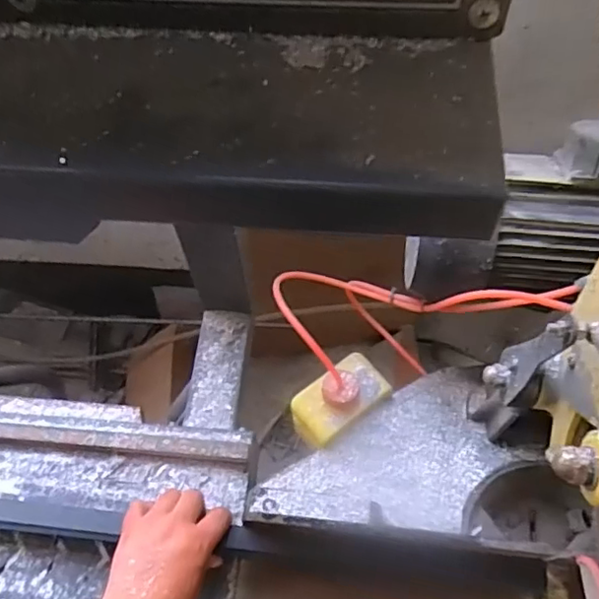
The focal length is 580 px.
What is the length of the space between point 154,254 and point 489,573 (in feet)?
2.855

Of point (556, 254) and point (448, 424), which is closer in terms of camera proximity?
point (556, 254)

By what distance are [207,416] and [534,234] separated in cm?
39.7

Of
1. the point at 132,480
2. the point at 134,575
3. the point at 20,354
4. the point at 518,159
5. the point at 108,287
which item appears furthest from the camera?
the point at 20,354

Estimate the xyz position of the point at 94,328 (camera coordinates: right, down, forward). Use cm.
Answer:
(-48.8, 6.9, 138.9)

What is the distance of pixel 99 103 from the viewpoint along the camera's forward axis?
20.0cm

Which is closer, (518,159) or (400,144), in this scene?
(400,144)

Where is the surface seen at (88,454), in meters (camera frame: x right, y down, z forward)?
(-0.226, 0.166, 0.626)

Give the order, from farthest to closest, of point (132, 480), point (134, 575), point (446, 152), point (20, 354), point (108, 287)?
point (20, 354), point (108, 287), point (132, 480), point (134, 575), point (446, 152)

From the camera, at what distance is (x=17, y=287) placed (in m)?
1.339

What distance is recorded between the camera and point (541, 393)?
484 mm

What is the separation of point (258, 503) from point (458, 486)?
197 mm

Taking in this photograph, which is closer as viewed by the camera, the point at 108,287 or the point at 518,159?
the point at 518,159

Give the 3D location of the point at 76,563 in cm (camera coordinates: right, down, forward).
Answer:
(-22.3, 26.3, 58.3)

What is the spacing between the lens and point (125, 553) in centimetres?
50.6

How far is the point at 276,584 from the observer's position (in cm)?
57.0

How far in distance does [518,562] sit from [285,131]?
1.725 ft

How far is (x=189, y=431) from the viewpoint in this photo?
0.647 meters

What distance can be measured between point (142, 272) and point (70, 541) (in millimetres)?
758

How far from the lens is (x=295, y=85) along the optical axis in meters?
0.201

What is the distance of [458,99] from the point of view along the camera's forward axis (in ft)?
0.639

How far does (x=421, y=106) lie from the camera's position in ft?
0.636

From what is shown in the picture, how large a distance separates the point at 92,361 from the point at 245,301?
0.777 meters
